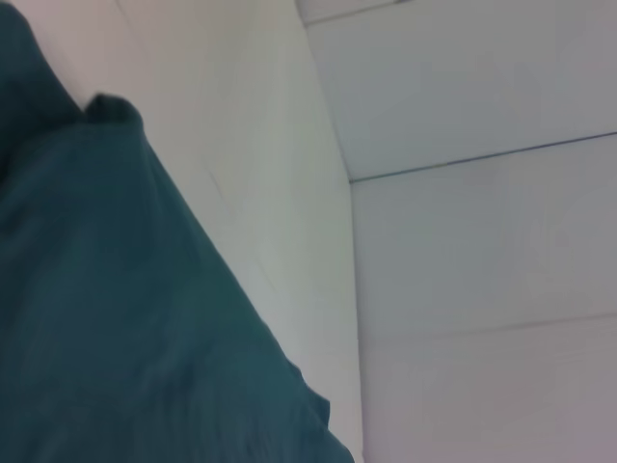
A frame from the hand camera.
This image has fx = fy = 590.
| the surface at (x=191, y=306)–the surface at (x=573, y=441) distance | 68.8 cm. |
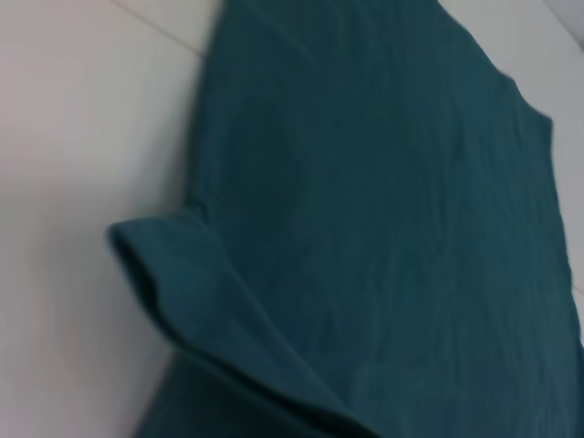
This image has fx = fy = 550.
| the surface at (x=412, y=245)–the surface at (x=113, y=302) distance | 26.0 cm. |
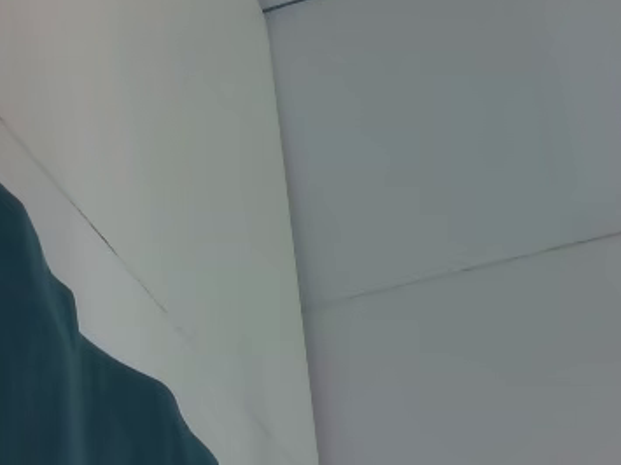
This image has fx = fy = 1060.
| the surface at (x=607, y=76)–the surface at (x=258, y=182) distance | 36.8 cm. |
